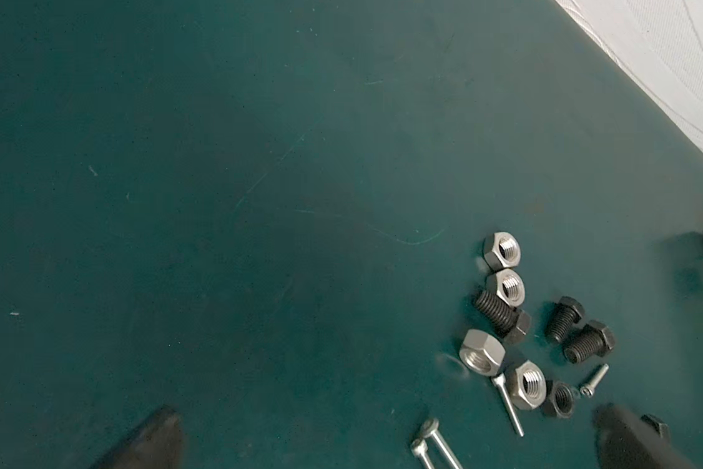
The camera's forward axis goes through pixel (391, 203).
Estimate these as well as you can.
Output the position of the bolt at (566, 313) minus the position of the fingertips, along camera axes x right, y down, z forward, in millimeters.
(129, 26, 204)
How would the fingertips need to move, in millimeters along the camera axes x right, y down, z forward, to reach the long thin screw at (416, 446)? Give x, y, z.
(17, 71, 124)
